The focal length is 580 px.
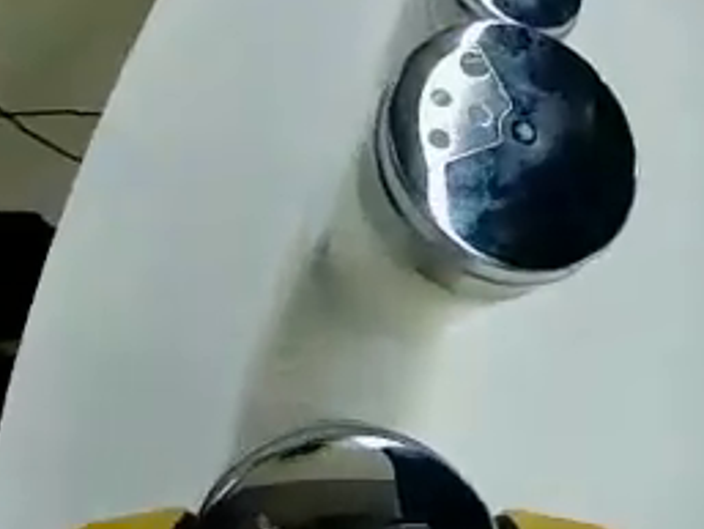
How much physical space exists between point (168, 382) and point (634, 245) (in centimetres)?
20.7

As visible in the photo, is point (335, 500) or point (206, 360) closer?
point (335, 500)

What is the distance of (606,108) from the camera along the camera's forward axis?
0.108 metres

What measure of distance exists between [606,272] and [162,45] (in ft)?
0.721

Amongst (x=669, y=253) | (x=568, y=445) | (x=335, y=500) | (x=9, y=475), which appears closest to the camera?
(x=335, y=500)

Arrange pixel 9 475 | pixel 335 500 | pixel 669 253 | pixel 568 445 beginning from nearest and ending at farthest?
pixel 335 500 → pixel 9 475 → pixel 568 445 → pixel 669 253

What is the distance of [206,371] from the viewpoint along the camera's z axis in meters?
0.206

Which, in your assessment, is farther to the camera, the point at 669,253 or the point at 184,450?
the point at 669,253

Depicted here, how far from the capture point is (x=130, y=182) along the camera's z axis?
218mm

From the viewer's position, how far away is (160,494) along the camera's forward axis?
0.193 metres

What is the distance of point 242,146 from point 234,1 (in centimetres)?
7.6

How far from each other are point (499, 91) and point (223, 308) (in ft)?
0.461

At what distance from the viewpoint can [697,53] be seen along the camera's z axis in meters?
0.275

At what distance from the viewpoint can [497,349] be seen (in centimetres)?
22.2

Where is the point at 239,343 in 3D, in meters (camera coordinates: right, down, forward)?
(-0.042, 0.030, 0.210)

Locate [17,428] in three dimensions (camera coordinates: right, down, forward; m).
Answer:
(-0.129, 0.064, 0.190)

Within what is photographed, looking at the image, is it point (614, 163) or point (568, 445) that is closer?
point (614, 163)

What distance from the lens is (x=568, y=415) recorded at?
22.0 centimetres

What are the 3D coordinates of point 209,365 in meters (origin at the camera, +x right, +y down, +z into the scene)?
(-0.053, 0.038, 0.207)

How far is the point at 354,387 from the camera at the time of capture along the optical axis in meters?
0.212

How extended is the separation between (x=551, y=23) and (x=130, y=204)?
0.167 meters

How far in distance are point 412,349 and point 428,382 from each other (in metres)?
0.014

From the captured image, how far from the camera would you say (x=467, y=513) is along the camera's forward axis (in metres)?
0.096
